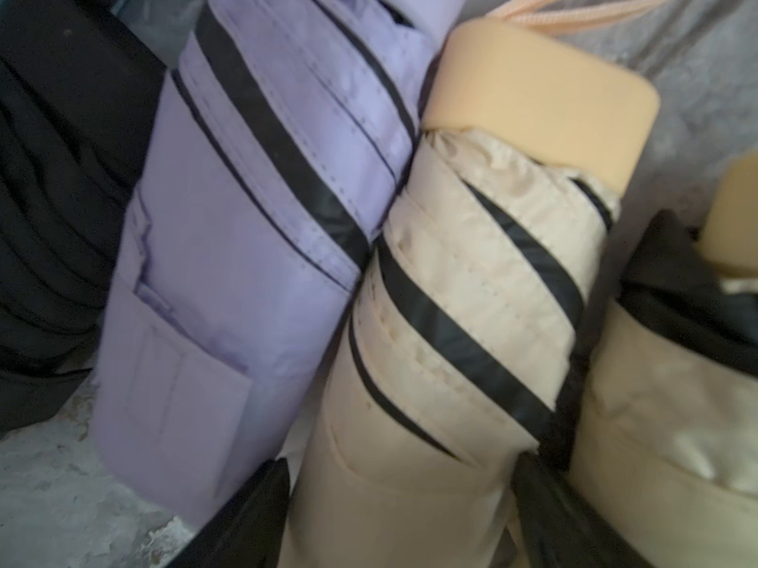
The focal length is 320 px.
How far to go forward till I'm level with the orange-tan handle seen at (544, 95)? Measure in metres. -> 0.019 metres
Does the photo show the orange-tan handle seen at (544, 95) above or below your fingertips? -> above
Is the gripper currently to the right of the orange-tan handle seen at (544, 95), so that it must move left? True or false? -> false
